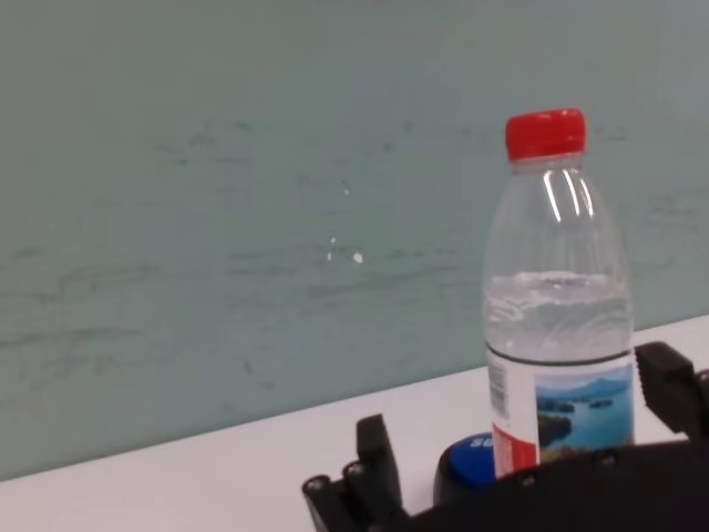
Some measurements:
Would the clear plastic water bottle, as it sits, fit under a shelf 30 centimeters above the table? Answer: yep
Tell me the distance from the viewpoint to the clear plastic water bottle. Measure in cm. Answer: Around 26.9 centimeters.
